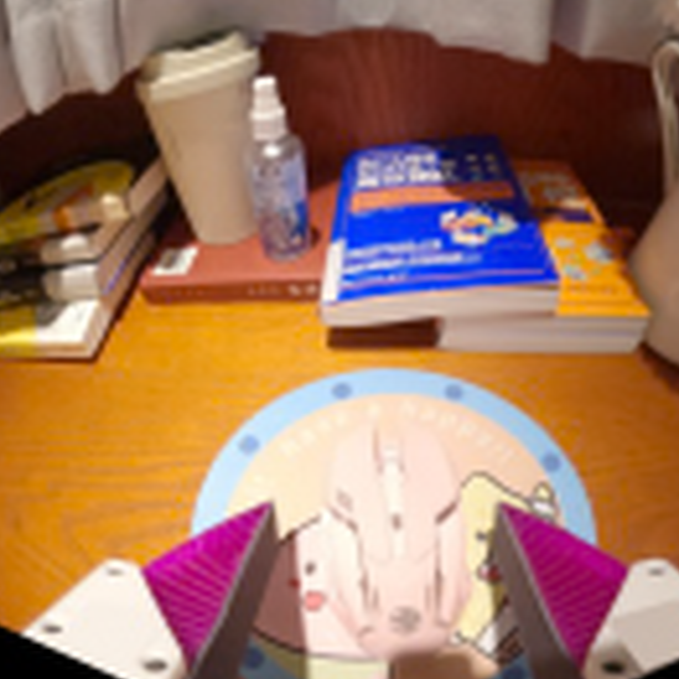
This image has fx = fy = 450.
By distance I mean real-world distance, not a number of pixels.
The Euclidean distance from pixel 69,541 to pixel 256,292 measures twenty-two centimetres.
Checking pixel 453,132 against pixel 23,329, the one with less depth is pixel 23,329.
The vector from pixel 318,655 to pixel 23,329 has a length of thirty-four centimetres.
Seen from the camera, of pixel 318,655 and pixel 256,292 the further one is pixel 256,292.
Seen from the camera, pixel 588,598 lies at a depth of nine centimetres.
The direct distance between pixel 453,132 and pixel 552,432 works out to twenty-nine centimetres.
